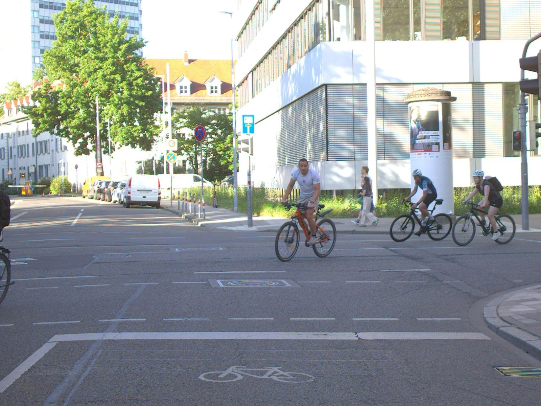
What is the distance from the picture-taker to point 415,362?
9.93 metres

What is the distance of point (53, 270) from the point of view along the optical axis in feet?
66.0

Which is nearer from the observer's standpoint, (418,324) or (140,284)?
(418,324)

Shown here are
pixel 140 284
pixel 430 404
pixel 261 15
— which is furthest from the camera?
pixel 261 15

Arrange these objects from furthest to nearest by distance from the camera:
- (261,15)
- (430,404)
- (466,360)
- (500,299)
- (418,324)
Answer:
(261,15)
(500,299)
(418,324)
(466,360)
(430,404)

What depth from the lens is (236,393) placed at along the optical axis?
850cm

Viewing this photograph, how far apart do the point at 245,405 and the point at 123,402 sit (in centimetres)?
86

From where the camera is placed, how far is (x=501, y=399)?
8381 mm

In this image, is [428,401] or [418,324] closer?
[428,401]

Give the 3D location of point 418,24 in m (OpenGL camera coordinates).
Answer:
(6.66, 7.98, -51.96)

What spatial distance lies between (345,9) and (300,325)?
40.7 meters

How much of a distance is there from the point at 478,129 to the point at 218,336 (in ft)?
123

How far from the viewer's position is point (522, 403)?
8.23 meters

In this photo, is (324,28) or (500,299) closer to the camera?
(500,299)

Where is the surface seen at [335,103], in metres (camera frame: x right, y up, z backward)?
(2.67, 4.05, -47.42)

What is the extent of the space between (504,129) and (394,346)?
124 feet

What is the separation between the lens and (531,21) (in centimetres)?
4770

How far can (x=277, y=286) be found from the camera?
53.5 feet

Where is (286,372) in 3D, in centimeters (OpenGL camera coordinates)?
(13, -137, -944)

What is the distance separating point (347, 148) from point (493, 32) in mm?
7798

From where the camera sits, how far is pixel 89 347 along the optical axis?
10.8 meters

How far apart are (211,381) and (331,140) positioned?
4012cm

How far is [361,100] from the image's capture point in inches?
1853
